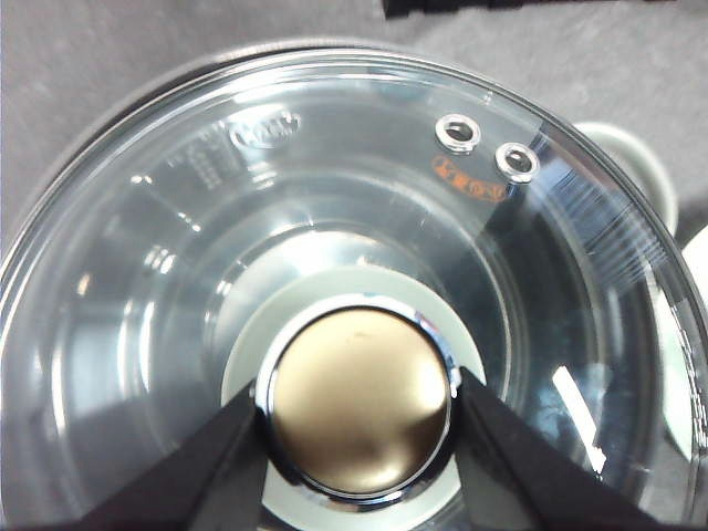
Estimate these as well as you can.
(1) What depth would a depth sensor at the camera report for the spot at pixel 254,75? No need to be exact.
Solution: 0.18 m.
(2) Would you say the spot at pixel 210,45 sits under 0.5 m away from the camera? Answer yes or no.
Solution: Yes.
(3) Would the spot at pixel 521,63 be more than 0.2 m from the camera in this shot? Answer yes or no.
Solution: Yes.
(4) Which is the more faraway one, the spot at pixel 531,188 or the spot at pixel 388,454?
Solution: The spot at pixel 531,188.
